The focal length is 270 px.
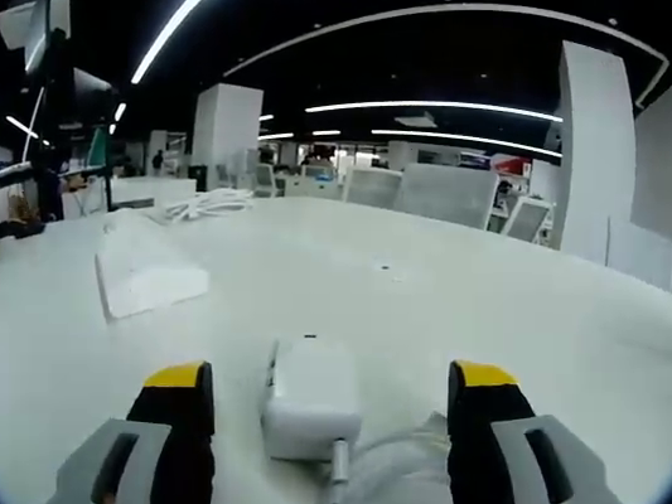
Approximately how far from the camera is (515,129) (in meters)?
3.63

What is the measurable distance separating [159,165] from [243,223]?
19.151 feet

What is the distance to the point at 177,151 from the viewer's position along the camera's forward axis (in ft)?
15.62

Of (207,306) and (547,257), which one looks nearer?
(207,306)

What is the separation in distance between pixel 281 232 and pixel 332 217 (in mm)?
227

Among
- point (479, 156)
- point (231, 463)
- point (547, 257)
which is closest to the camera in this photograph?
point (231, 463)

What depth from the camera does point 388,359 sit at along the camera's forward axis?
6.40 inches

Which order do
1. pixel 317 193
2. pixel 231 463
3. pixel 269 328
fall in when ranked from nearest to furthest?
pixel 231 463 → pixel 269 328 → pixel 317 193

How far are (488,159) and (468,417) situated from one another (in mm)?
5043

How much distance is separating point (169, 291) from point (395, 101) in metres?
4.91

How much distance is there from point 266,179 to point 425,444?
366.4cm

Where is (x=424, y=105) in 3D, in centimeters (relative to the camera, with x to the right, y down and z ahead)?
(158.0, -260.4, 404.1)

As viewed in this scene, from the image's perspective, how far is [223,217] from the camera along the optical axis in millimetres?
562

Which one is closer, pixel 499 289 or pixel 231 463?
pixel 231 463

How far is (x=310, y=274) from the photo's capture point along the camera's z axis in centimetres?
29.6

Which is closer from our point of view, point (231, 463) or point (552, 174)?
point (231, 463)

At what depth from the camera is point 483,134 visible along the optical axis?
3929 mm

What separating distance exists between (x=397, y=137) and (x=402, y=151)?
0.31 m

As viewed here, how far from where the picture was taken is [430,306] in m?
0.24

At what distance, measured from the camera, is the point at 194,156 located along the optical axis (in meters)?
4.36

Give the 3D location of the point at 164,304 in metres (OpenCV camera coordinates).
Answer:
(-0.140, 0.043, 0.182)

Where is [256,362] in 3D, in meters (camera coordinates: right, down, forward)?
(-0.048, 0.068, 0.148)

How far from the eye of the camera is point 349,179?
5.922 feet
